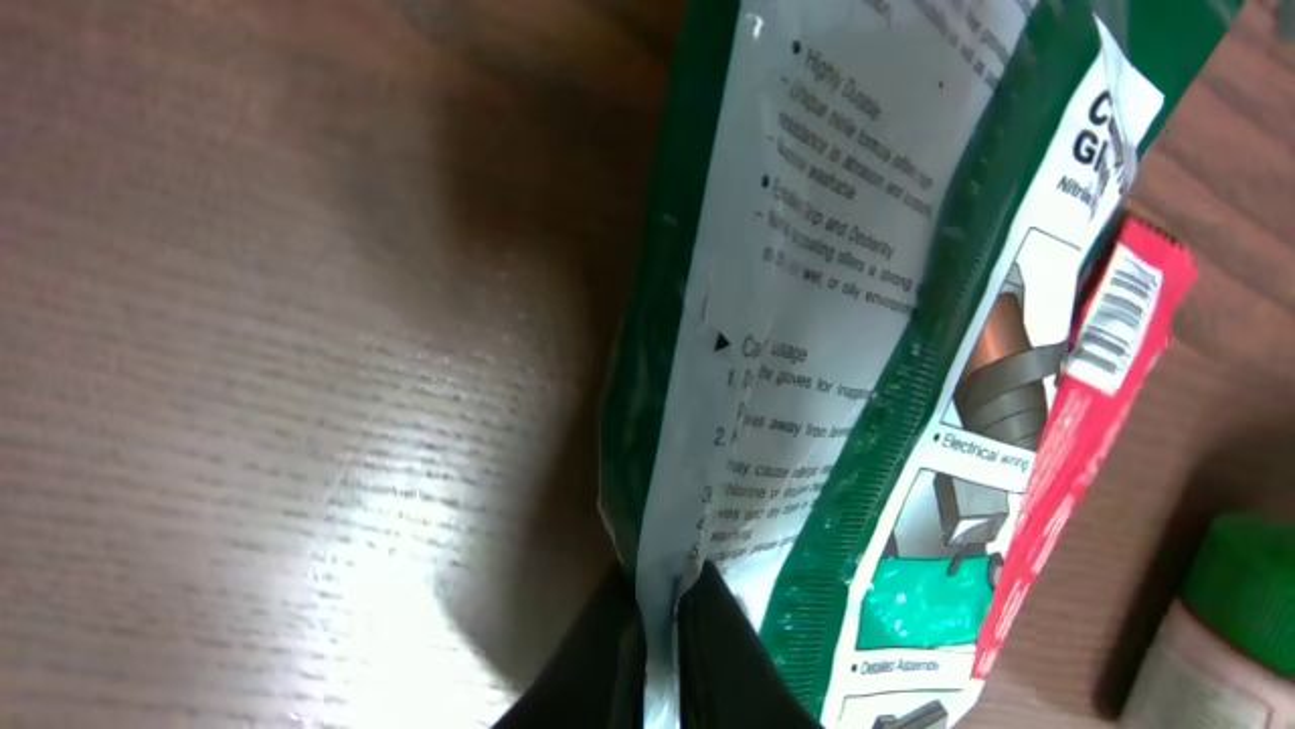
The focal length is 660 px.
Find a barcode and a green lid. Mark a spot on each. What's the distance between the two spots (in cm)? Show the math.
Barcode: at (1117, 322), depth ~ 15.5 cm
Green lid: at (1239, 590), depth ~ 17.1 cm
Gap in the image plane ~ 8.1 cm
Depth gap = 17.1 - 15.5 = 1.6 cm
Straight-line distance = sqrt(gap in the image plane**2 + depth gap**2) = sqrt(8.1**2 + 1.6**2) = 8.3 cm
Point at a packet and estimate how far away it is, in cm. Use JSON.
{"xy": [905, 138], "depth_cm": 12.2}
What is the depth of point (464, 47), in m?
0.117
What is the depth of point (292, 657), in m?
0.143
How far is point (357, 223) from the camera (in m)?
0.122
